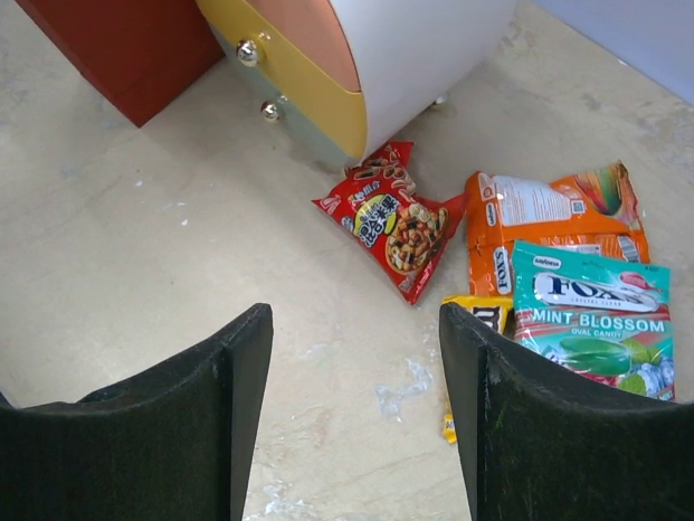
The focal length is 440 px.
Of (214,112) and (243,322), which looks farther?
(214,112)

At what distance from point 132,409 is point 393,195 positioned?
34.2 cm

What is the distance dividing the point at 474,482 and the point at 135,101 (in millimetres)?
490

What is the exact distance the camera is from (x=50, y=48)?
533 mm

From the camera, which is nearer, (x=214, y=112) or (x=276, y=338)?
(x=276, y=338)

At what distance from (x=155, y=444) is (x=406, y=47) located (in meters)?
0.286

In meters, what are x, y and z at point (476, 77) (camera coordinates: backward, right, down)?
(-0.490, 0.146, -0.206)

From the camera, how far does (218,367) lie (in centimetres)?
9.3

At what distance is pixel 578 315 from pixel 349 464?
0.233 meters

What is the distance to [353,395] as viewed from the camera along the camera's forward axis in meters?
0.397

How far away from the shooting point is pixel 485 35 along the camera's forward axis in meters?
0.342

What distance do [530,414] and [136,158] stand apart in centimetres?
50.5

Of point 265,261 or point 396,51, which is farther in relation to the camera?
point 265,261

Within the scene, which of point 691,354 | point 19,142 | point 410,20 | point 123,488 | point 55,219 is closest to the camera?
point 123,488

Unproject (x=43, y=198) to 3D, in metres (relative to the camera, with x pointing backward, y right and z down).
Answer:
(-0.474, -0.326, -0.066)

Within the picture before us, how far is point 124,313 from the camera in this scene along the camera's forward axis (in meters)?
0.432

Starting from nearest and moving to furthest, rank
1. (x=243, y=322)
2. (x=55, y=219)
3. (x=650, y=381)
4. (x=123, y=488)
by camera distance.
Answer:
(x=123, y=488)
(x=243, y=322)
(x=650, y=381)
(x=55, y=219)

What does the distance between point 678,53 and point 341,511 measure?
570 mm

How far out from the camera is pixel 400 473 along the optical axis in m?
0.375

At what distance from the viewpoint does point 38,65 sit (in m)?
0.526

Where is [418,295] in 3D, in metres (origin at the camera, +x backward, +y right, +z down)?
(-0.405, 0.066, 0.033)

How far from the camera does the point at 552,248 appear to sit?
0.387 m

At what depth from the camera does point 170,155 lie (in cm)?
48.0
